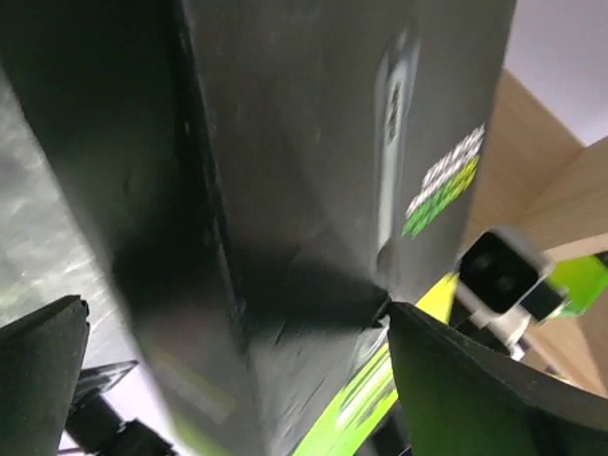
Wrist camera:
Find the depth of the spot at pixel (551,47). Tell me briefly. I'd estimate 75.2cm.
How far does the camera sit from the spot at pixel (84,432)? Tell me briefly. The depth is 63.3cm.
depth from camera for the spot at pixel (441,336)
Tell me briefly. 11.2cm.
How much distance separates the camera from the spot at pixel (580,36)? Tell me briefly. The camera is 71.2cm from the spot at pixel (580,36).
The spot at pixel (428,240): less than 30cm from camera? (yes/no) yes
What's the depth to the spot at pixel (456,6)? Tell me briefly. 10.5cm from the camera.
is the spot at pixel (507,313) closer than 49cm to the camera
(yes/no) yes
